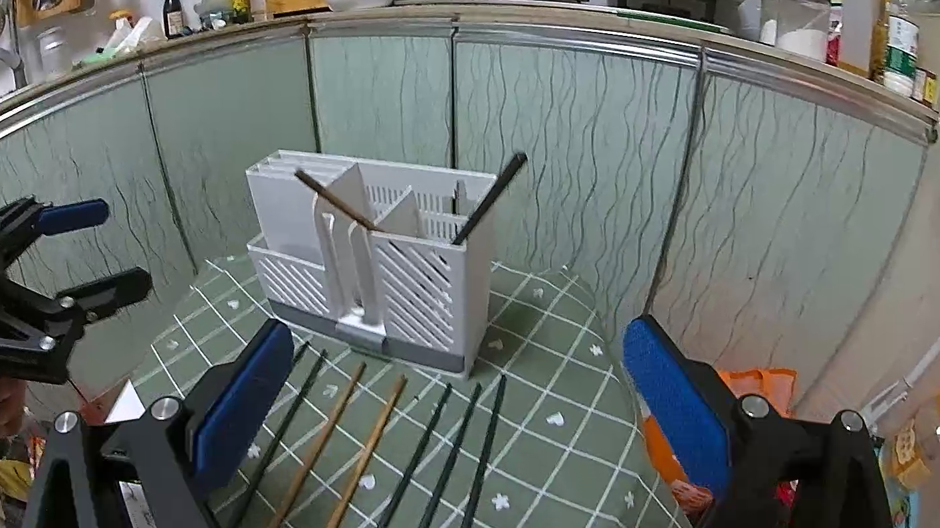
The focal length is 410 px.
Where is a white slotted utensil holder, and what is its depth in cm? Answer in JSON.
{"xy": [370, 259], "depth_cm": 33.7}
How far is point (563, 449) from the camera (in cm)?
30.2
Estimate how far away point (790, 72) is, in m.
0.411
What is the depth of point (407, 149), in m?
0.902
